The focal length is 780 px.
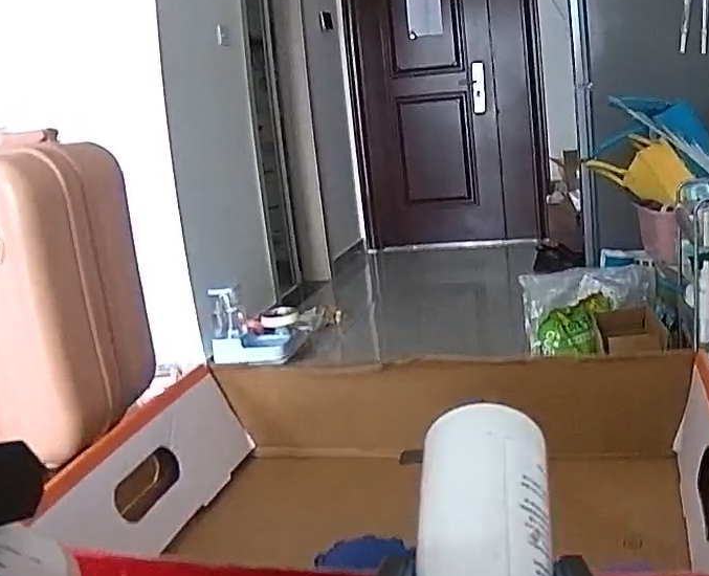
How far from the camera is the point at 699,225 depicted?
1794 mm

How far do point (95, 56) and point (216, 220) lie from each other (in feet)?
2.773

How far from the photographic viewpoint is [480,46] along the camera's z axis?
4.458 m

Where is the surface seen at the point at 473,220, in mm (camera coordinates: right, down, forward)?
(719, -416, 4729)

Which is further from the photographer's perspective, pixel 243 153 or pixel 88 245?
pixel 243 153

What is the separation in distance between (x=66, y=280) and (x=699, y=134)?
2.227 meters

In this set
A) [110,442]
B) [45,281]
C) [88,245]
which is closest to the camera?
[110,442]

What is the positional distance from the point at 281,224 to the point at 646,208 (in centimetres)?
195.2

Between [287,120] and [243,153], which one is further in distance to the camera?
[287,120]

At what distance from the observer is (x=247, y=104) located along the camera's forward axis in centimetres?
349.5

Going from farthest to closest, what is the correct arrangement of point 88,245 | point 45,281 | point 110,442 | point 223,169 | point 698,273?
point 223,169, point 698,273, point 88,245, point 45,281, point 110,442

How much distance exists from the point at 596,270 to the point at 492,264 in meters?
1.557

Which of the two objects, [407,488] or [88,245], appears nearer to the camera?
[407,488]

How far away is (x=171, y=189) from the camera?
9.175 ft

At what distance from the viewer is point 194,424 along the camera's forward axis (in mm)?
485

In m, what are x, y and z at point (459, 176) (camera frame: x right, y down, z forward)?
(0.621, -0.681, 4.691)

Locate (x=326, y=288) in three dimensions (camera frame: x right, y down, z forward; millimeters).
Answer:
(-151, 2, 4156)

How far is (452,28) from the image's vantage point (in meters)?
4.480

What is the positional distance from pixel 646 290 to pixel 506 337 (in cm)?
71.5

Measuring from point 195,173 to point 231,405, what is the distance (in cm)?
256.5

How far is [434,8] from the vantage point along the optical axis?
4476 mm

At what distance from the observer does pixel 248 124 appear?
3.508m

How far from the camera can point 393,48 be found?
460.5cm
